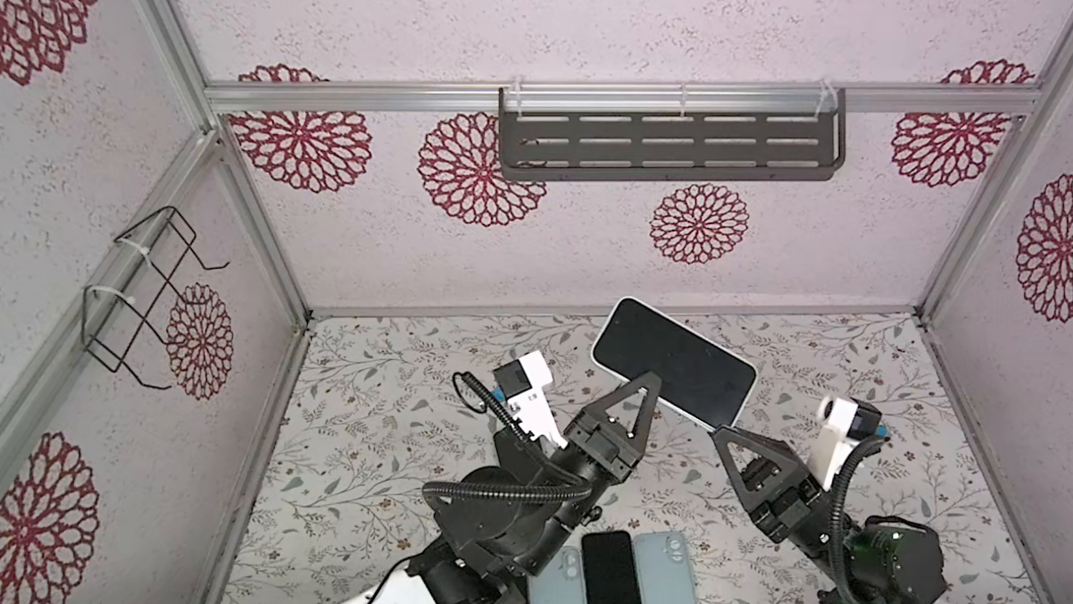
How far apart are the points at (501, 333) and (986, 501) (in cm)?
83.1
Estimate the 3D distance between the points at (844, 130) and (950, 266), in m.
0.422
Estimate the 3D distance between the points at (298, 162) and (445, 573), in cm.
76.9
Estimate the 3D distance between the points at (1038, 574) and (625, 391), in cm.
78.4
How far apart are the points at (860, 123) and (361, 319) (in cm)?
90.2
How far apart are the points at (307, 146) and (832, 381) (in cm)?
93.1
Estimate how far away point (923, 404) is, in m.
1.115
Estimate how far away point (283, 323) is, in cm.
124.8
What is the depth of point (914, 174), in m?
1.074
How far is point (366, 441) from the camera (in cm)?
105.8
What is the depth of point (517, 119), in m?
0.948
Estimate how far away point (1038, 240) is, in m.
1.000
